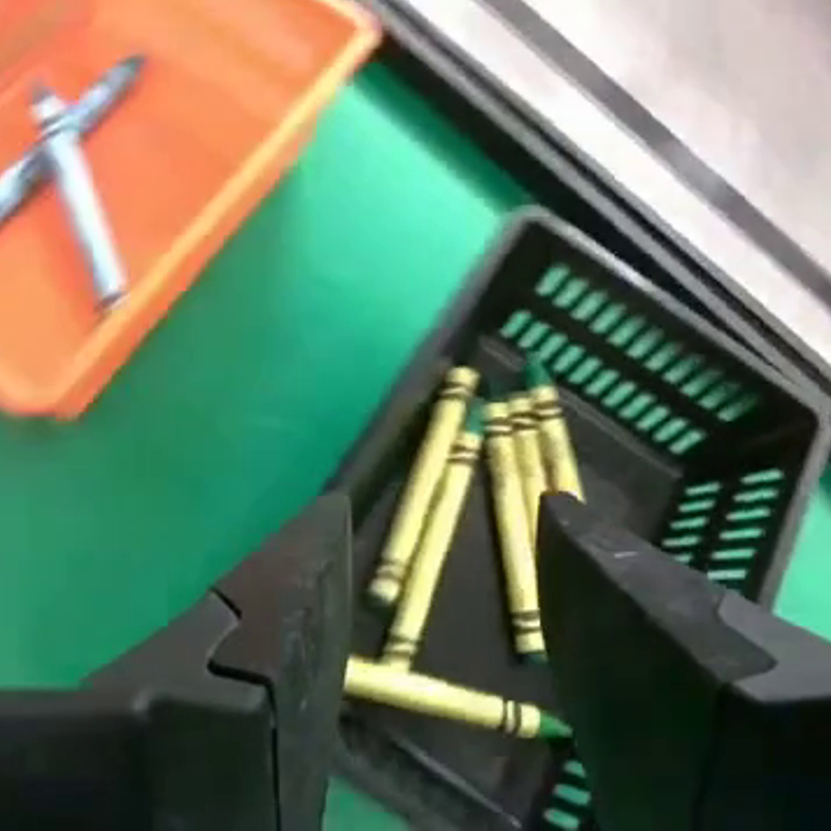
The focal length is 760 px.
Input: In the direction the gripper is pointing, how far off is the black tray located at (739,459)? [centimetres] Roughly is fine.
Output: 12 cm
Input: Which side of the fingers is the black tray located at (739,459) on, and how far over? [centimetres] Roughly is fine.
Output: right by 10 cm
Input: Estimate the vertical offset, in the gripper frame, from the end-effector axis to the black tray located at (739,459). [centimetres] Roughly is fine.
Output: down by 4 cm
